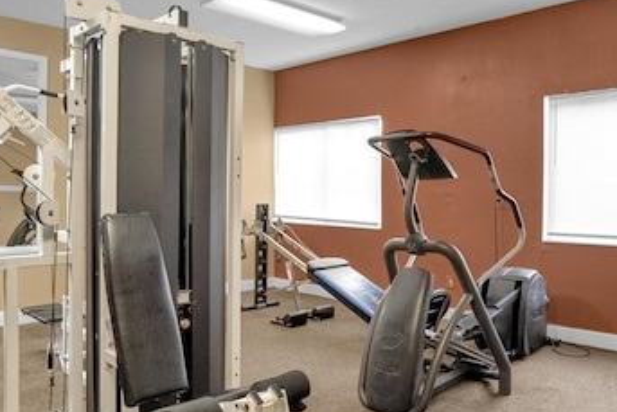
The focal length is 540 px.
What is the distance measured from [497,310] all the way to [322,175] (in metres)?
3.10

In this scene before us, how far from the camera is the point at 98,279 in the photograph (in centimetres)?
228

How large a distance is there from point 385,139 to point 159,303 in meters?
1.54

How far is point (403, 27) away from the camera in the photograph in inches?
189

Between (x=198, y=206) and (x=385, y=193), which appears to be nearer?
(x=198, y=206)

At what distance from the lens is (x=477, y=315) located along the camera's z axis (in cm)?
293

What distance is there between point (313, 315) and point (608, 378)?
2489 millimetres

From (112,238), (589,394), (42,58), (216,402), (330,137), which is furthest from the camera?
(330,137)

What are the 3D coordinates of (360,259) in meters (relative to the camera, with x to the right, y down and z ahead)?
(0.57, 0.57, 5.72)

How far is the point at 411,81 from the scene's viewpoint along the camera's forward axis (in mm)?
5199

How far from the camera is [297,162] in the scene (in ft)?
21.6

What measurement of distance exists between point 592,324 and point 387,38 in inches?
124

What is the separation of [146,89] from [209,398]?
125 centimetres

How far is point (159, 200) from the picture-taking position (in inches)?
86.8

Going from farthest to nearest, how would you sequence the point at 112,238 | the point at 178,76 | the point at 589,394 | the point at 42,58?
1. the point at 42,58
2. the point at 589,394
3. the point at 178,76
4. the point at 112,238

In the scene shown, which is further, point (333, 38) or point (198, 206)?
point (333, 38)

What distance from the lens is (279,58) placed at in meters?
6.11

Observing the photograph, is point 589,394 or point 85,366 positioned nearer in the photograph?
point 85,366

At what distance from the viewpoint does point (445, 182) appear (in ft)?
16.1

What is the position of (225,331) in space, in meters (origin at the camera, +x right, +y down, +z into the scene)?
(-0.34, 0.53, 2.34)

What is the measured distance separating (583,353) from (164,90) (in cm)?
337

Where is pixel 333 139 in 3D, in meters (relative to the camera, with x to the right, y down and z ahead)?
(0.30, -0.75, 6.10)

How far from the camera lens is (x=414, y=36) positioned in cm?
511
